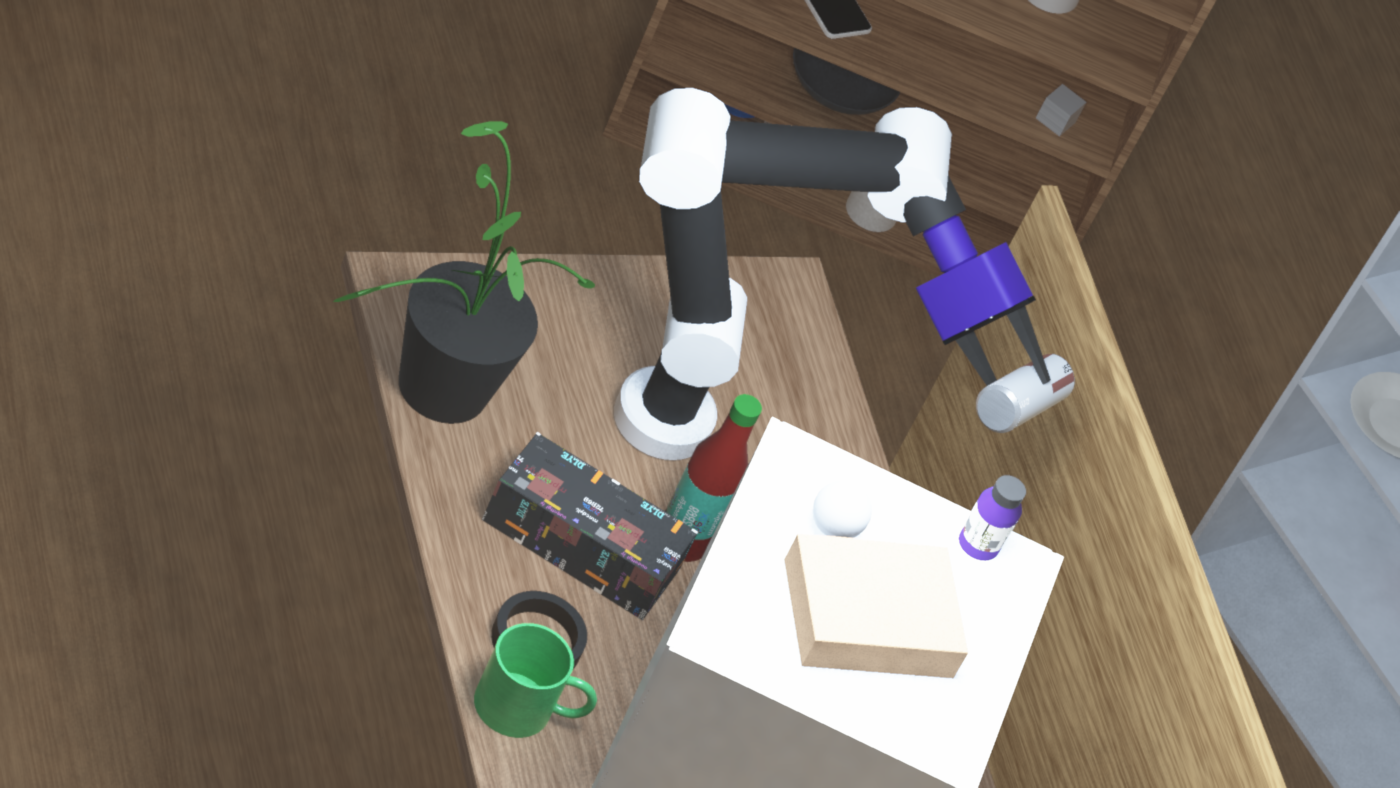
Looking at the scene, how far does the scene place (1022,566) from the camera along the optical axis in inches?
154.72

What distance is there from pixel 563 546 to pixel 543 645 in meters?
0.160

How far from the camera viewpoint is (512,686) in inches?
161.15

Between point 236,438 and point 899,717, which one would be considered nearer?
point 899,717

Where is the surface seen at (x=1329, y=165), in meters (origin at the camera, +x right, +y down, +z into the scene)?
(0.992, -0.360, 6.451)

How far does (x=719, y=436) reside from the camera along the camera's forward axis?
4.248 meters

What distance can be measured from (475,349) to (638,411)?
229mm

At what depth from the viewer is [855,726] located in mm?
3743

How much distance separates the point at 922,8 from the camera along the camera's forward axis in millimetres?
5686

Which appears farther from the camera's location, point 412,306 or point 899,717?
point 412,306

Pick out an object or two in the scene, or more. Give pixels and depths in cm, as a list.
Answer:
- box (875,606): 378.4 cm
- can (1023,394): 433.4 cm

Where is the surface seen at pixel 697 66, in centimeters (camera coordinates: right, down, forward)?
(-0.4, -47.3, 591.5)

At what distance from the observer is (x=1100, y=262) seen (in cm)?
615.2

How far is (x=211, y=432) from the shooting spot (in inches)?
213.71

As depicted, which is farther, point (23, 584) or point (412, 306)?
point (23, 584)

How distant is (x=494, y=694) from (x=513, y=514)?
0.246 m

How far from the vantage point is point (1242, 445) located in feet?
19.672

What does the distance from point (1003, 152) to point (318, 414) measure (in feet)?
3.744
